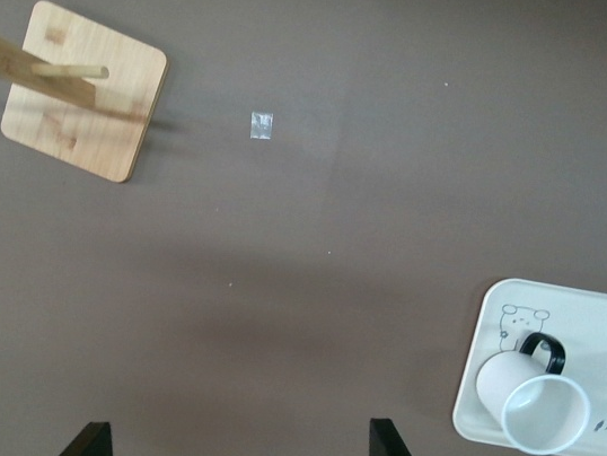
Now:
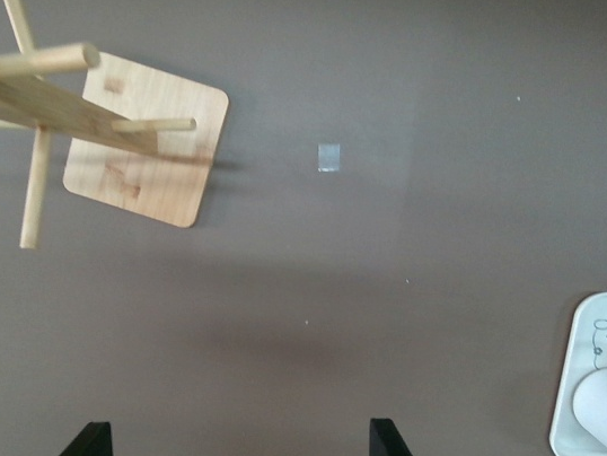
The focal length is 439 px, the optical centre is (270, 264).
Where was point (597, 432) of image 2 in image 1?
[490, 408]
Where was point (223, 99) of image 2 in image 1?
[162, 59]
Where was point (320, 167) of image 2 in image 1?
[253, 134]
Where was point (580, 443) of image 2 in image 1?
[480, 419]
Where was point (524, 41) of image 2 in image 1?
[455, 29]
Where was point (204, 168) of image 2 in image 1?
[139, 126]
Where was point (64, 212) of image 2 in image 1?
[1, 158]
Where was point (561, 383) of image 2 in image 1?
[467, 362]
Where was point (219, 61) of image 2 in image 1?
[161, 21]
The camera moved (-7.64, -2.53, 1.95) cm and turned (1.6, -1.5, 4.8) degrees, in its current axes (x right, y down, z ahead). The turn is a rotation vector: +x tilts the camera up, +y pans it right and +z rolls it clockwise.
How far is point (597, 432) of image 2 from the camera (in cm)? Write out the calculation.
Match in image 1: (490, 408)
Lens distortion: small
Corrected for the turn = (490, 408) rotated by (-1.6, 1.5, -4.8) degrees = (519, 404)
Shift in x = 519 - 597 = -78 px
Pixels from centre = 519 - 270 = 249 px
Depth = (focal length · move right - pixels from centre · move ahead) / shift = (439 · (-7.64) - 249 · 1.95) / (-78) = (-3353.96 - 485.55) / (-78) = -3839.51 / (-78) = 49.2 cm
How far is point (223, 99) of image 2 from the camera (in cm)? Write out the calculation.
Match in image 1: (162, 59)
Lens distortion: small
Corrected for the turn = (162, 59) rotated by (-1.6, 1.5, -4.8) degrees = (159, 84)
Shift in x = 159 - 223 = -64 px
Pixels from centre = 159 - 270 = -111 px
Depth = (focal length · move right - pixels from centre · move ahead) / shift = (439 · (-7.64) - (-111) · 1.95) / (-64) = (-3353.96 - (-216.45)) / (-64) = -3137.51 / (-64) = 49.0 cm
